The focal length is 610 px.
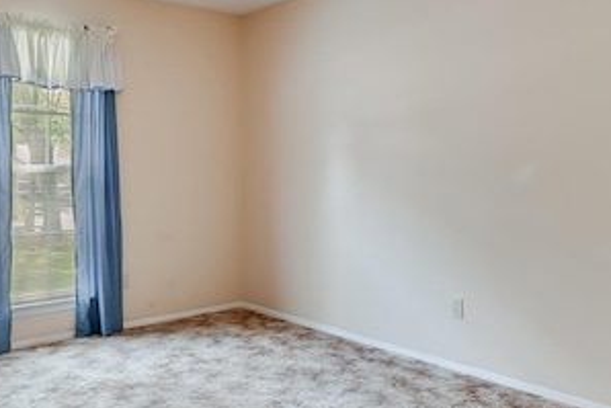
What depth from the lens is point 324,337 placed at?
178 inches

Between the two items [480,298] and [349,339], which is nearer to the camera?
[480,298]

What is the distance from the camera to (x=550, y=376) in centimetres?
347

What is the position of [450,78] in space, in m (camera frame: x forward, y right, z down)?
(3.82, 0.87, -0.77)

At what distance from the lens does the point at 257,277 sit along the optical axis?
17.3ft

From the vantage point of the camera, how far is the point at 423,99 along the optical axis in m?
3.96

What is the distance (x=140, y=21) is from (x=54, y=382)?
9.03 feet

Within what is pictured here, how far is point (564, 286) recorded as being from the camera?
338 cm

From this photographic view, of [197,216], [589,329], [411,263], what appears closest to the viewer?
[589,329]

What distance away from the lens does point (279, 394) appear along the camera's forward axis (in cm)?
338

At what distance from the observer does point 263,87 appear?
511 cm

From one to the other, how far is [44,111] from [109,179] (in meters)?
0.68

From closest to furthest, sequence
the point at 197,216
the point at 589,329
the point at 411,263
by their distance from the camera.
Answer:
the point at 589,329 → the point at 411,263 → the point at 197,216

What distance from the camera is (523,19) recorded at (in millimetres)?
3469

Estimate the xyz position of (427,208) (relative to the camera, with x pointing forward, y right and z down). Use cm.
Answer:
(397, 75, 2)

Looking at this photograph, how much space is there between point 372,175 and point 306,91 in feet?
3.08

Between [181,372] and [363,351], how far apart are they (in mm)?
1249

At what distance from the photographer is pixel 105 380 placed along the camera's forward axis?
348 centimetres

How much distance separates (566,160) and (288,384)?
76.3 inches

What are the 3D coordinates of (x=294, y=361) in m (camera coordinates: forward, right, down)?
(3.94, -0.09, 1.00)

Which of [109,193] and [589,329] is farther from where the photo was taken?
[109,193]

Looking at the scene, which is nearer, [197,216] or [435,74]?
[435,74]

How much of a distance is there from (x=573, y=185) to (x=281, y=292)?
2.47 m
